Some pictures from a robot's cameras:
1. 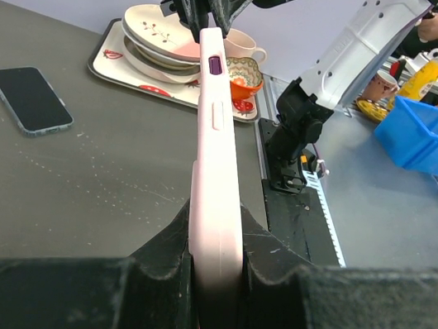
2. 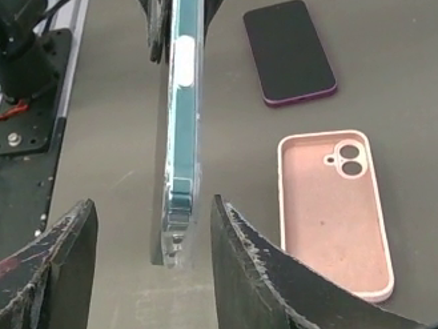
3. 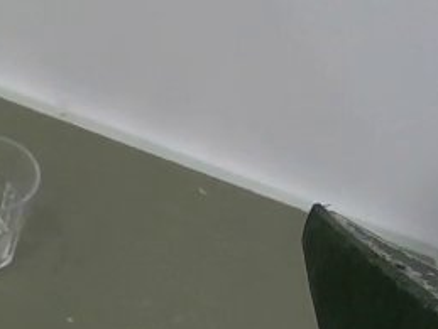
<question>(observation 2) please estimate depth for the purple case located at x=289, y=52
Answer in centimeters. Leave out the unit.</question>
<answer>53.9</answer>
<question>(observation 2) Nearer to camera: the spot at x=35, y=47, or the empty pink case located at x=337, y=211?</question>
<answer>empty pink case located at x=337, y=211</answer>
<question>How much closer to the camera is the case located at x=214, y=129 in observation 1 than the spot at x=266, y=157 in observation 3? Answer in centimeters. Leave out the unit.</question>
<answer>61.6</answer>
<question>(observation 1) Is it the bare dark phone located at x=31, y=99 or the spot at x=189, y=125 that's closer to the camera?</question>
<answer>bare dark phone located at x=31, y=99</answer>
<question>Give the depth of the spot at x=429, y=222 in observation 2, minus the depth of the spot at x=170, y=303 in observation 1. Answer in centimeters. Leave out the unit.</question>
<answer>35.9</answer>
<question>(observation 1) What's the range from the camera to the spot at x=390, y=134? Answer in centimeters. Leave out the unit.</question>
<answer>81.5</answer>
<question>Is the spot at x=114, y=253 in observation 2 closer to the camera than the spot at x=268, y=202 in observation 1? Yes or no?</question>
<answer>Yes</answer>
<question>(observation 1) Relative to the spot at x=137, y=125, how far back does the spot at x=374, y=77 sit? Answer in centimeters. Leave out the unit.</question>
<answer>40.7</answer>
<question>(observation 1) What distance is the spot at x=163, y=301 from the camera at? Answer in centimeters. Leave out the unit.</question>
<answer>4.7</answer>
